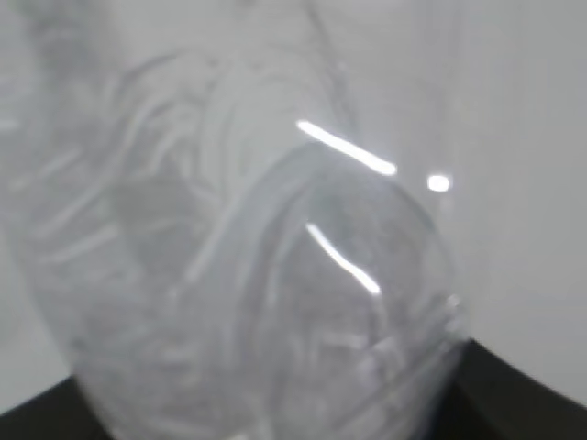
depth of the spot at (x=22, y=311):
257 mm
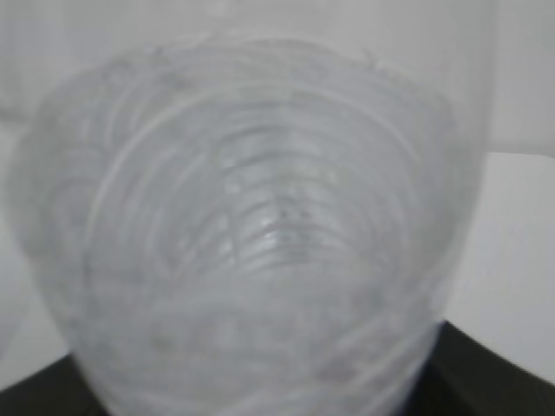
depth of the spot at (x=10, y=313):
282 mm
